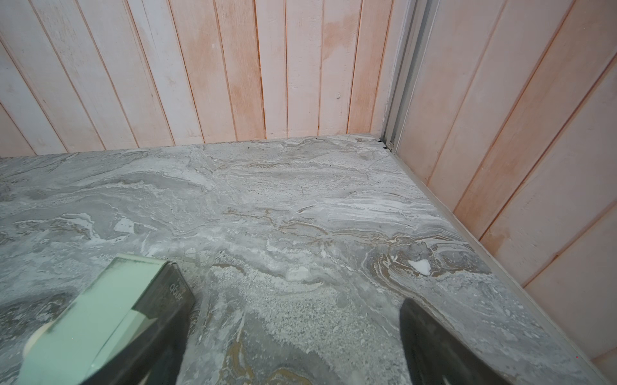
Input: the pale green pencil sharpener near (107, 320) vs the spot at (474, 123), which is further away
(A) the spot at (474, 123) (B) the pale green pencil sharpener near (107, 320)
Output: A
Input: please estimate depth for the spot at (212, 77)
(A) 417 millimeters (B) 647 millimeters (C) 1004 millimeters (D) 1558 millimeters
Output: A
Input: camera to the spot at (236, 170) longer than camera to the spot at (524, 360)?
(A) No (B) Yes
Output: B
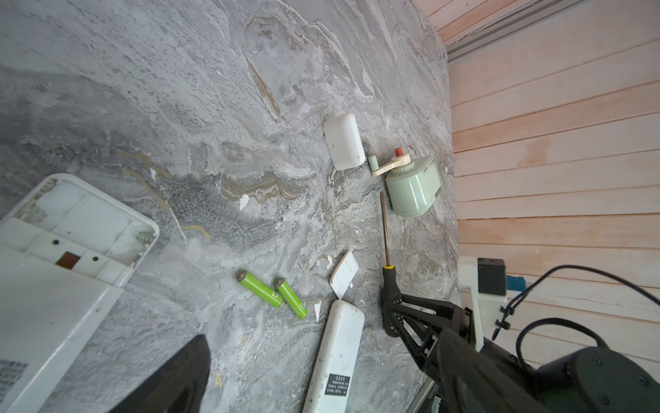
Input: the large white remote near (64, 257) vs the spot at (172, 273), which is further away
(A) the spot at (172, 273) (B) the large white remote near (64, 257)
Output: A
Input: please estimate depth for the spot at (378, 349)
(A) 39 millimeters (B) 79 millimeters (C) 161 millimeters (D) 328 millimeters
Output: D
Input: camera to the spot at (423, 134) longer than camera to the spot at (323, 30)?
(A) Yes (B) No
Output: A
